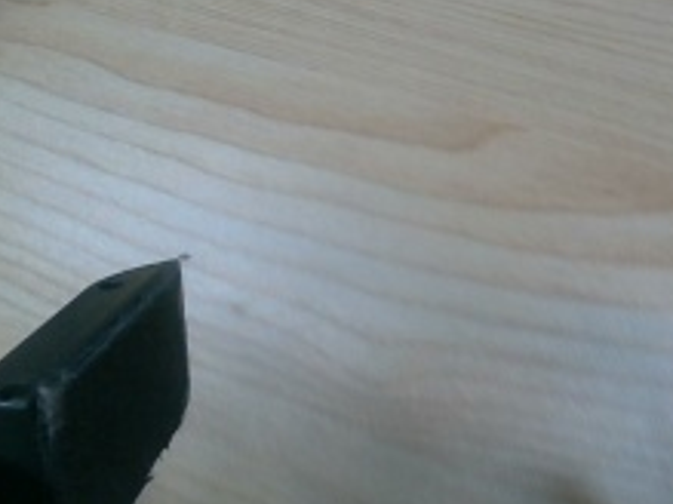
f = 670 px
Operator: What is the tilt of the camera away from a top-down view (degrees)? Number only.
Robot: 32
